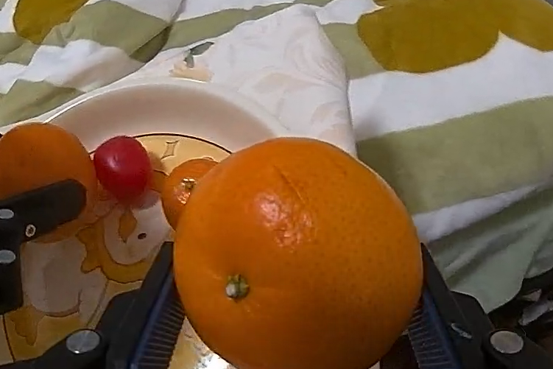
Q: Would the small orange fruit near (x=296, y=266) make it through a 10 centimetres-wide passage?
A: Yep
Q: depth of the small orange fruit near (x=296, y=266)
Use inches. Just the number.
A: 3.2
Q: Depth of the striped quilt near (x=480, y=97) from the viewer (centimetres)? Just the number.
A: 36.0
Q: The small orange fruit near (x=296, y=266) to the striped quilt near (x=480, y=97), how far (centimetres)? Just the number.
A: 32.8
